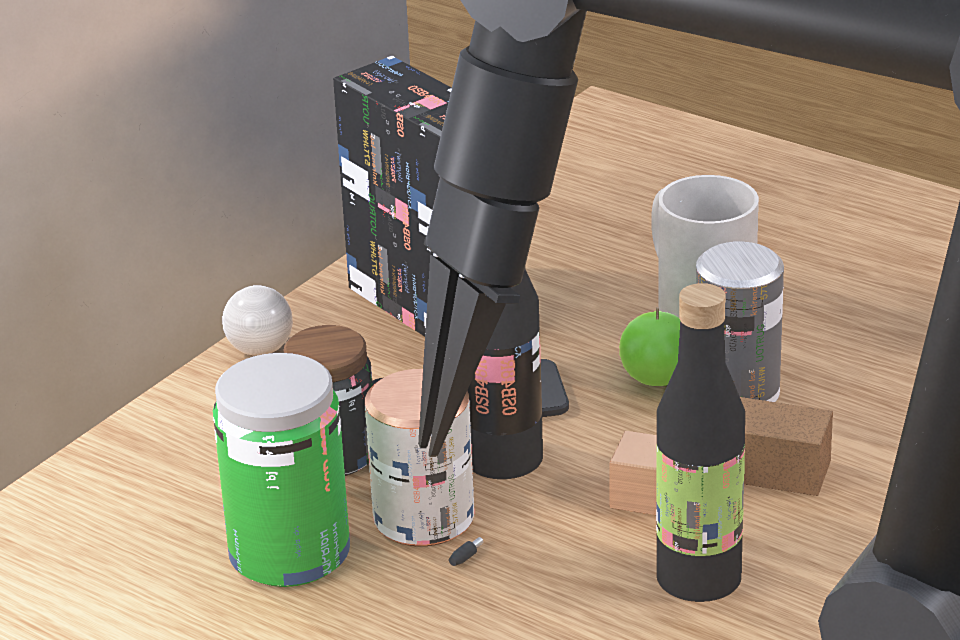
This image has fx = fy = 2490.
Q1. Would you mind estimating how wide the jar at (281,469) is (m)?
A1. ~0.09 metres

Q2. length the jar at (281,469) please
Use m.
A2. ~0.16 metres

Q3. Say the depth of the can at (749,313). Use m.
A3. ~1.87 metres

